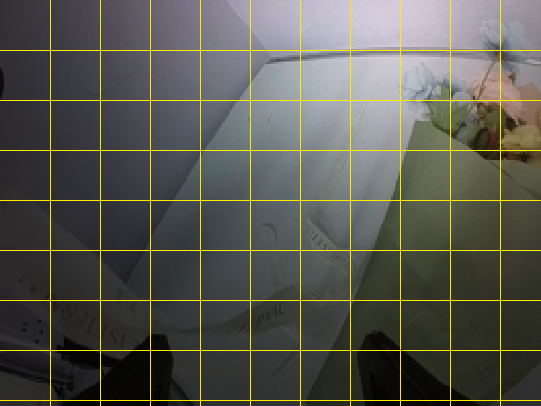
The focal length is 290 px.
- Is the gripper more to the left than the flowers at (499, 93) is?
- yes
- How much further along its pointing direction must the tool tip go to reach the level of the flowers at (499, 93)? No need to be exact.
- roughly 22 cm
